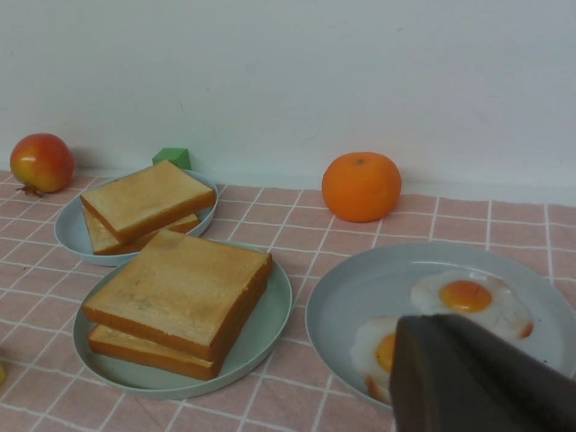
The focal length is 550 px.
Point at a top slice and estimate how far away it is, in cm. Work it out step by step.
Pixel: (146, 200)
Endpoints: (99, 220), (197, 180)
Apparent size = √((197 − 99)² + (220 − 180)²) = 106 px
Real size ≈ 11.5 cm
Depth = focal length × real size ÷ apparent size = 550 × 11.5 ÷ 106 = 59.7 cm
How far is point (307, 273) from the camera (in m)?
0.502
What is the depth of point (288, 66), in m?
0.582
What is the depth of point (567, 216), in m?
0.511
